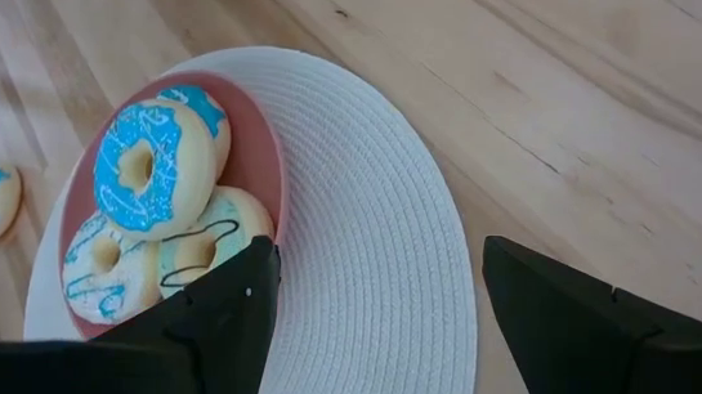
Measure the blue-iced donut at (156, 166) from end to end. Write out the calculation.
Physical size ≈ 7.9 cm
Opposite edges: (155, 101), (155, 240)
Size in pixels = 240 - 101 = 139 px
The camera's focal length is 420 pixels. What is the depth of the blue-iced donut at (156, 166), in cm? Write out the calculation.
Depth = focal length · physical size / size in pixels = 420 · 7.9 / 139 = 23.9 cm
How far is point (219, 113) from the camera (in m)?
0.273
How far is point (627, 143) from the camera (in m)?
0.199
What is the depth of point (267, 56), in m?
0.302
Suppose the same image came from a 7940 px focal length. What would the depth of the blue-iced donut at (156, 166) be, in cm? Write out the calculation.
Depth = focal length · physical size / size in pixels = 7940 · 7.9 / 139 = 451.3 cm
